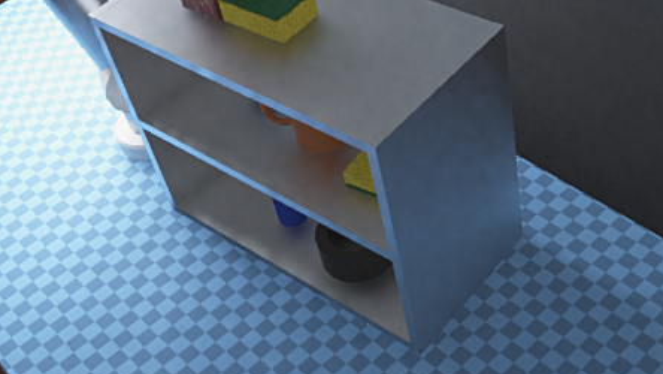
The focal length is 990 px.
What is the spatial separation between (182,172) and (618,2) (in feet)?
2.51

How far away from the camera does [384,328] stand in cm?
132.9

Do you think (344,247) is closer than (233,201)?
Yes

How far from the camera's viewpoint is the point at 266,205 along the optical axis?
1533 millimetres

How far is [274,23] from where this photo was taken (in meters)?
1.18

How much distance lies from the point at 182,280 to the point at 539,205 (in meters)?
0.53

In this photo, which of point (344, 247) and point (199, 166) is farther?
point (199, 166)

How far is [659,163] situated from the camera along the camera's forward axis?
1.77m

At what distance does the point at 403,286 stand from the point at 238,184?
0.46 metres

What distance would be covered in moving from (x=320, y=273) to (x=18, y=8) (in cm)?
105.3

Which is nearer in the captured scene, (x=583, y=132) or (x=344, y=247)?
(x=344, y=247)

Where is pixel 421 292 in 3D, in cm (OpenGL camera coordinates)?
(11.3, -13.2, -124.1)

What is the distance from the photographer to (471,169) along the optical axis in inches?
47.97

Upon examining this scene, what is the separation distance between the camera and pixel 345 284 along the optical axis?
139.3 centimetres

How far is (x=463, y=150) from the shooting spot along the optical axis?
1.19 meters

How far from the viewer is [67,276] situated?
5.021ft

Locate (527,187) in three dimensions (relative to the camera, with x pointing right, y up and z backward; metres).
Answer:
(0.295, -0.002, -1.472)
